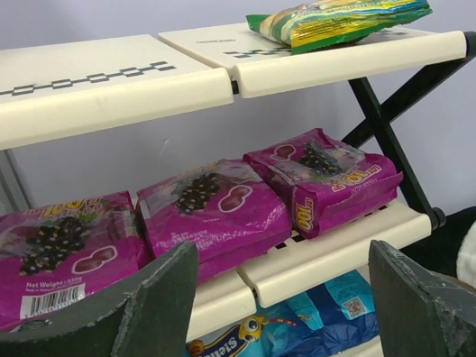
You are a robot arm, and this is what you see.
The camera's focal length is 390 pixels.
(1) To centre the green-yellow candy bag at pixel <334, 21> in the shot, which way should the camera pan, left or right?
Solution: right
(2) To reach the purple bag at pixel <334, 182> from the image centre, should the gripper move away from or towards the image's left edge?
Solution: away from
